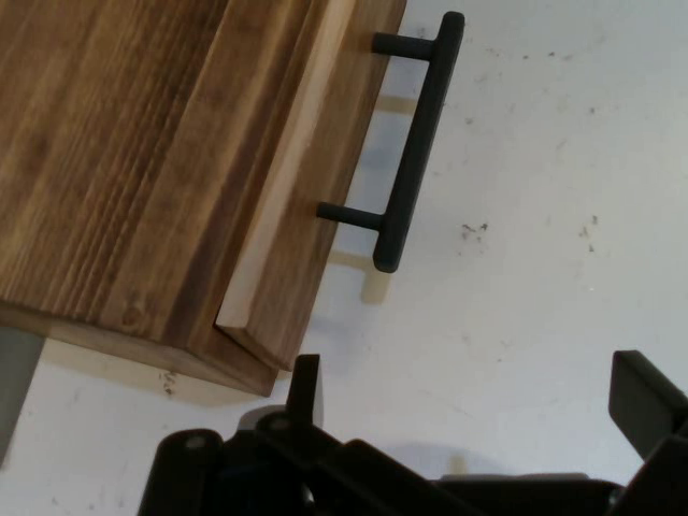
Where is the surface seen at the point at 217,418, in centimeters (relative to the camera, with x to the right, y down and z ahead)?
(-8.3, 10.5, 42.5)

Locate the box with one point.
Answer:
(139, 161)

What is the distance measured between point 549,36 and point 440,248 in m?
0.191

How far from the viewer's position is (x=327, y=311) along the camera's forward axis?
1.448 ft

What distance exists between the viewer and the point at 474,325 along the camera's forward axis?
1.383 ft

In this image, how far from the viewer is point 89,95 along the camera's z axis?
1.197ft

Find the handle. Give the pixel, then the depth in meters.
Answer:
(415, 145), 0.394 meters

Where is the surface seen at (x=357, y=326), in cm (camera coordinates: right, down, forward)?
(0.9, 4.6, 43.4)

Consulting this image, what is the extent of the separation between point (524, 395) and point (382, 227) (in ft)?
0.446

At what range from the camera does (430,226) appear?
45.3 cm

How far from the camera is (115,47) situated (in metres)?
0.375

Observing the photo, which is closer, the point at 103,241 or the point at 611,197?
the point at 103,241

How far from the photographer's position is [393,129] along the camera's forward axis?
0.488 meters

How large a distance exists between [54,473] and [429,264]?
283mm

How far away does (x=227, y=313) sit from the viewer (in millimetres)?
320

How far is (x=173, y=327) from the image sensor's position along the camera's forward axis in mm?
306

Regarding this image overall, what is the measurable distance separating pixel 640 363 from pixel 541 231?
0.288 meters

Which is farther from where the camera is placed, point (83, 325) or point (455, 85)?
point (455, 85)

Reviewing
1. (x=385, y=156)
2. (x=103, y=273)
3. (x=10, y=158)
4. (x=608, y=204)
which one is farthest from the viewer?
(x=385, y=156)
